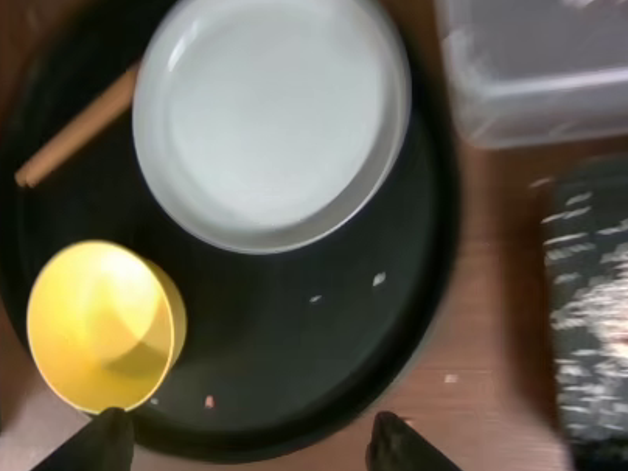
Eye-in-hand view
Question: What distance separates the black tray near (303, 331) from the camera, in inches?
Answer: 13.9 in

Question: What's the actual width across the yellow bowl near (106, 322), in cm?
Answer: 11.6 cm

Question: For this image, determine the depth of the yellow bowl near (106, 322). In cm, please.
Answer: 40.1 cm

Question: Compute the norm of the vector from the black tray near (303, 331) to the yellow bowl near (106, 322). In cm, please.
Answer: 15.8 cm

